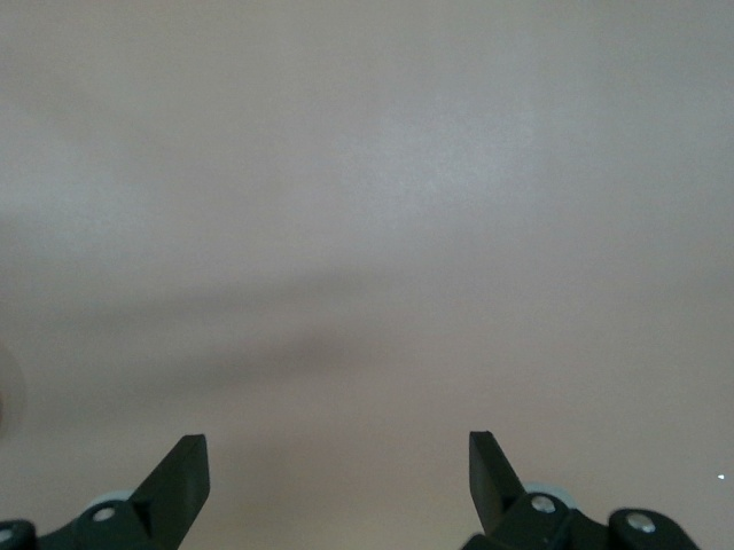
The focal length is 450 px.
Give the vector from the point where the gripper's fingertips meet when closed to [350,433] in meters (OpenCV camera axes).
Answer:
(-0.017, 0.161, 0.460)

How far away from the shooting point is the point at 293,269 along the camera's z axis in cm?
59.3

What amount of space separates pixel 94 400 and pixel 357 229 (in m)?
0.441

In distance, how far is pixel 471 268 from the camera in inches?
23.25

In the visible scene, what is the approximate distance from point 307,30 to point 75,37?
294mm

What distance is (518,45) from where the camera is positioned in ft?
1.809

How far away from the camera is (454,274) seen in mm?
592

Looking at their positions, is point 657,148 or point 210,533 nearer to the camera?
point 657,148

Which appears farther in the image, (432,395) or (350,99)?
(432,395)

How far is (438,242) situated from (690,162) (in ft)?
1.121

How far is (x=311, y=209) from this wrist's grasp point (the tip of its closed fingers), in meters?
0.448

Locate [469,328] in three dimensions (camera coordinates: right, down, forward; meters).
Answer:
(0.135, 0.070, 0.602)

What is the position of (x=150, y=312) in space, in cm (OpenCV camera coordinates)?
(-29.8, 4.8, 60.2)

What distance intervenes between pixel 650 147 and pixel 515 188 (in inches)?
7.13

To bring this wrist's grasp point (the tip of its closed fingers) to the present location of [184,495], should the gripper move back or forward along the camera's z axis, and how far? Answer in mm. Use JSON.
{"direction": "back", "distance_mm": 34}

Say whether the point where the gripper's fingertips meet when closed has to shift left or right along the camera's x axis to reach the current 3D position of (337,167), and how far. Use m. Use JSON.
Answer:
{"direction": "left", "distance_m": 0.031}

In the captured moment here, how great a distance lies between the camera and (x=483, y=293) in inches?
23.43

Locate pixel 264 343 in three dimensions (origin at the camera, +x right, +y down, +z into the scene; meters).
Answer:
(-0.144, 0.091, 0.607)

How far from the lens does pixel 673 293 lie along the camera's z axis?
1.945ft

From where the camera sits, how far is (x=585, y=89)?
0.558 meters

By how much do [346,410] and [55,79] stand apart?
1.893 feet

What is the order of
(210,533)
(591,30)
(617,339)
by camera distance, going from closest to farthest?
1. (591,30)
2. (617,339)
3. (210,533)

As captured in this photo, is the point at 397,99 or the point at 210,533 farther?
the point at 210,533

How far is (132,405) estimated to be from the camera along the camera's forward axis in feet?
2.034

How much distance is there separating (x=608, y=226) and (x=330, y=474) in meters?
0.512

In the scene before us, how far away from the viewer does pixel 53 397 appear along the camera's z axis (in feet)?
2.033

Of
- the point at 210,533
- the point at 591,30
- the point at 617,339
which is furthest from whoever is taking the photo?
the point at 210,533
